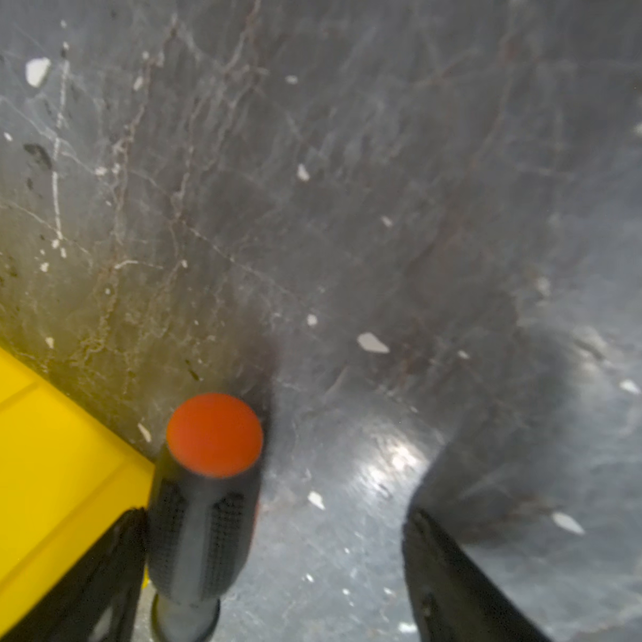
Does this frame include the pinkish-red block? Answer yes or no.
No
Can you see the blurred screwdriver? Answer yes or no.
Yes
